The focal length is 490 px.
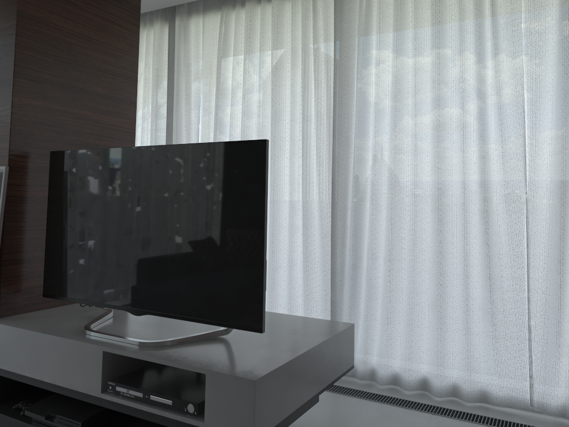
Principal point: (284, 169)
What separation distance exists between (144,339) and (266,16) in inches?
93.9

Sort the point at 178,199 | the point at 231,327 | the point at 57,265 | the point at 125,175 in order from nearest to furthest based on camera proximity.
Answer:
the point at 231,327, the point at 178,199, the point at 125,175, the point at 57,265

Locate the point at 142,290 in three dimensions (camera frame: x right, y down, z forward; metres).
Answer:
(-0.59, 0.50, 2.05)

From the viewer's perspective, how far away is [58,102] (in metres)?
2.55

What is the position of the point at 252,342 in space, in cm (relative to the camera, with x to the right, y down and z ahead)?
(-13, 68, 195)

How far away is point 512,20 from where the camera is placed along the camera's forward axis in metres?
2.66

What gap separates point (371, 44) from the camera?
10.1 feet

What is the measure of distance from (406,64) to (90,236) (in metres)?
2.00

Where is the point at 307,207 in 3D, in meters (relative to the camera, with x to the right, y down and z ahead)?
(0.15, 0.24, 3.18)

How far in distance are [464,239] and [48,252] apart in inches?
84.7

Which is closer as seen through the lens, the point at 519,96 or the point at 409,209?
the point at 519,96

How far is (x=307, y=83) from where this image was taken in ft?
10.7

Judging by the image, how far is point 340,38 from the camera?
3.15 meters

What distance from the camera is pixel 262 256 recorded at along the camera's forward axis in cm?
178

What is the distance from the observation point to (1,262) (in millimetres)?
2281

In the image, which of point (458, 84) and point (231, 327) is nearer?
point (231, 327)

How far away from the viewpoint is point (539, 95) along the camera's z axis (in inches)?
101

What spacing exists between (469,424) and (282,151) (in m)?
1.90

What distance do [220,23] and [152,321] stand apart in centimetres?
224

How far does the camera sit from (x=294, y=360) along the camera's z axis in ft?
5.78

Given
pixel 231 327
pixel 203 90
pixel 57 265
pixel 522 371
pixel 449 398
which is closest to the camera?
pixel 231 327

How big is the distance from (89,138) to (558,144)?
2486 mm

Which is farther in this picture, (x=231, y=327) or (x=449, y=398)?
(x=449, y=398)
